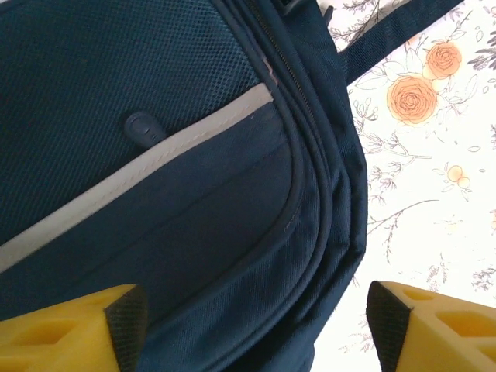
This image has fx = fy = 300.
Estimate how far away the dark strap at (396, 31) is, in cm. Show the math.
Physical size ≈ 2.3 cm
Edge pixels: (386, 17), (404, 42)
Size in pixels = √((404 − 386)² + (42 − 17)²) = 31 px
Depth = focal length × physical size / size in pixels = 300 × 2.3 / 31 = 22.3 cm
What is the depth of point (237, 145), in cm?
13.1
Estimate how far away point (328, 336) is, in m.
0.222
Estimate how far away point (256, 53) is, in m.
0.140
